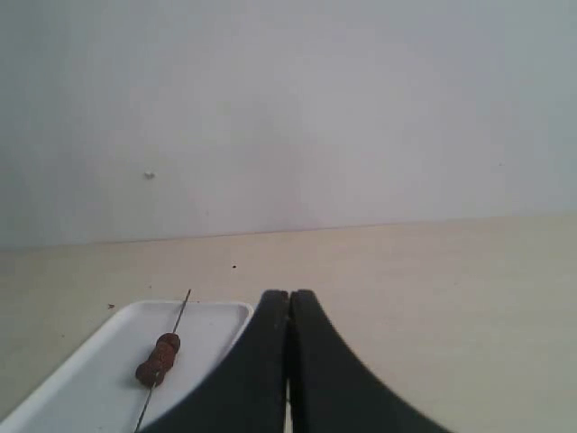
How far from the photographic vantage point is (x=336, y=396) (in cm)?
7.0

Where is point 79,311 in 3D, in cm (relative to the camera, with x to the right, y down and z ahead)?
(-28.3, 15.4, 61.2)

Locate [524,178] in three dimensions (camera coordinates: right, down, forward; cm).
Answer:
(33.2, -2.9, 62.8)

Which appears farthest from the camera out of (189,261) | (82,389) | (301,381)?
(189,261)

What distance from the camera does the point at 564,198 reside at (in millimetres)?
629

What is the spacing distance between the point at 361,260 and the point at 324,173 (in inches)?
6.01

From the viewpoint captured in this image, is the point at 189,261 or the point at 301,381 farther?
the point at 189,261

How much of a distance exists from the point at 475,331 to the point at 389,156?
293mm

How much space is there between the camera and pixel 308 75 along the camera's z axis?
623 millimetres

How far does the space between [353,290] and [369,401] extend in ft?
1.560

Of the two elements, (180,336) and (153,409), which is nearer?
(153,409)

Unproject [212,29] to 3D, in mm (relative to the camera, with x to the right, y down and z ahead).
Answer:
(-104, -236, 622)

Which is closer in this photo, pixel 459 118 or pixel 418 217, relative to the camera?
pixel 459 118

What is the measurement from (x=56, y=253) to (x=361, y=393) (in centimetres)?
88.9

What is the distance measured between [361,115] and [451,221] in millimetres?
211

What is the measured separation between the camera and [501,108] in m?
0.595

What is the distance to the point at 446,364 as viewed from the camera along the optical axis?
0.396m

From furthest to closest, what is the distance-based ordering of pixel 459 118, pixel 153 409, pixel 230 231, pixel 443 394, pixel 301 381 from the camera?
pixel 230 231
pixel 459 118
pixel 153 409
pixel 443 394
pixel 301 381

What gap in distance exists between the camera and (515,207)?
64.9cm

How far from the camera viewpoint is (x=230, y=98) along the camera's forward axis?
661 millimetres

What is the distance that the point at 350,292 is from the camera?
530 mm

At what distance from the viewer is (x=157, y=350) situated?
1.493 feet

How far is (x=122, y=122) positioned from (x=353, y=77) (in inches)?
14.64
